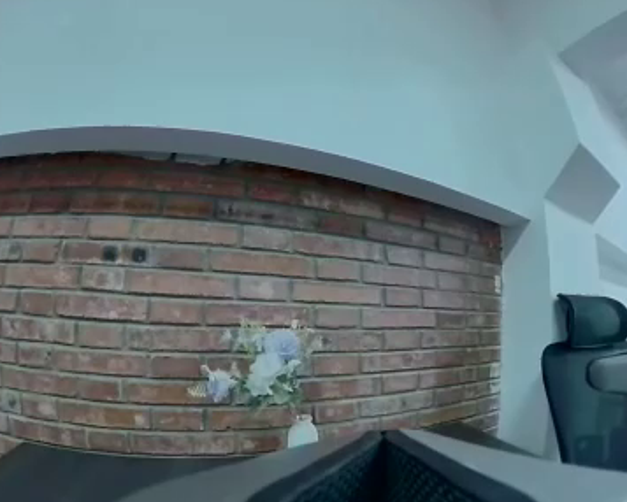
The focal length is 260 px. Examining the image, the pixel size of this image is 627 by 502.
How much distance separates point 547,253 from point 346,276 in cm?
61.8

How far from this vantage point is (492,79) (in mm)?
764

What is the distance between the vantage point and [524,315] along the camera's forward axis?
65.1 cm

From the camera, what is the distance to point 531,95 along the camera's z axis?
68.4 centimetres

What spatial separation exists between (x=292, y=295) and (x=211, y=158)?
14.85 inches

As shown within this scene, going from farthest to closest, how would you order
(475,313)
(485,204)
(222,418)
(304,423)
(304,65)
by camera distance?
(475,313), (485,204), (304,65), (222,418), (304,423)

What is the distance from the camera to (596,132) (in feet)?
1.856

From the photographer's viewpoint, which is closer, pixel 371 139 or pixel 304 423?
pixel 304 423

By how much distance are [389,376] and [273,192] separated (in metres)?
0.547

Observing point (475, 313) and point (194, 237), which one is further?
point (475, 313)

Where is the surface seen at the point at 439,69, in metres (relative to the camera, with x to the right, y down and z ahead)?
(0.356, -0.579, 0.693)

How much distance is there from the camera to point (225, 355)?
1.800ft

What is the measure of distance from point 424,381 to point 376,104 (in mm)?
738

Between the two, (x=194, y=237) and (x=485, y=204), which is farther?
(x=485, y=204)

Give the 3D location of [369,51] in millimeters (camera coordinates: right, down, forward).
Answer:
(125, -542, 634)

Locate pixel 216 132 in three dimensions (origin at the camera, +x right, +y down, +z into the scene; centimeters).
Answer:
(-18.9, -22.9, 50.5)

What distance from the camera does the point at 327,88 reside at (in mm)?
577

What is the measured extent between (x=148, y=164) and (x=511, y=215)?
996 mm

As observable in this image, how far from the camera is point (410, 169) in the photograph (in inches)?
23.13

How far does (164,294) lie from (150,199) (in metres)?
0.215

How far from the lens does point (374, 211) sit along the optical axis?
698mm

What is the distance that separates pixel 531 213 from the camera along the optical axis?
676 mm

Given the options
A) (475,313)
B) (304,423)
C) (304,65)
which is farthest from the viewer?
(475,313)
